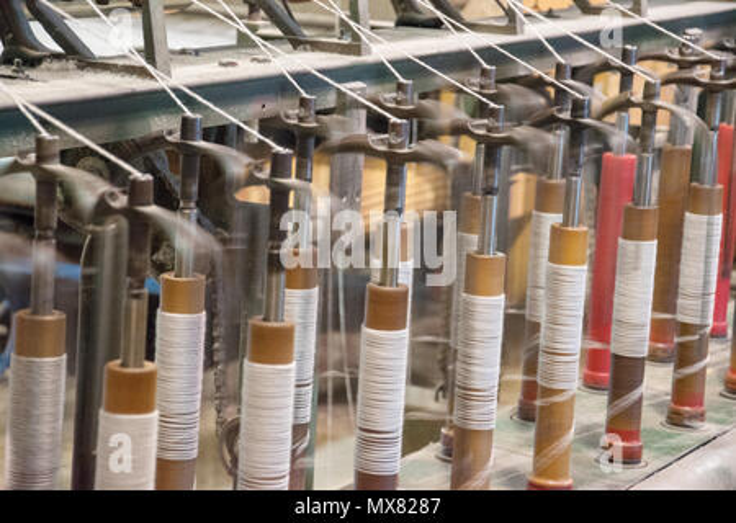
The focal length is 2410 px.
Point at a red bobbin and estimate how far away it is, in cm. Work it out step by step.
Position in the image: (605, 263)
Opposite edges: (592, 388), (619, 156)
Size in the image = √((619 − 592)² + (388 − 156)²) = 234 px
True size ≈ 19.9 cm
Distance = focal length × true size ÷ size in the image = 2410 × 19.9 ÷ 234 = 205.0 cm
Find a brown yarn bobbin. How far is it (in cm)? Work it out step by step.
Position in the image: (558, 411)
Opposite edges: (548, 489), (568, 227)
Size in the image = √((568 − 548)² + (489 − 227)²) = 263 px
True size ≈ 19.6 cm
Distance = focal length × true size ÷ size in the image = 2410 × 19.6 ÷ 263 = 179.6 cm
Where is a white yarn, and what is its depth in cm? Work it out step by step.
Position in the image: (381, 401)
Opposite edges: (376, 474), (385, 330)
Size in the image = √((385 − 376)² + (474 − 330)²) = 144 px
True size ≈ 9.7 cm
Distance = focal length × true size ÷ size in the image = 2410 × 9.7 ÷ 144 = 162.3 cm
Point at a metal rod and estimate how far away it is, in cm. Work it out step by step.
Position in the image: (138, 273)
Opposite edges: (133, 366), (141, 175)
Size in the image = √((141 − 133)² + (366 − 175)²) = 191 px
True size ≈ 11.6 cm
Distance = focal length × true size ÷ size in the image = 2410 × 11.6 ÷ 191 = 146.4 cm
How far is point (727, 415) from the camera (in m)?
2.068
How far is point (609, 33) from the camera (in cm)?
228.9
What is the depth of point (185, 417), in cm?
155.3
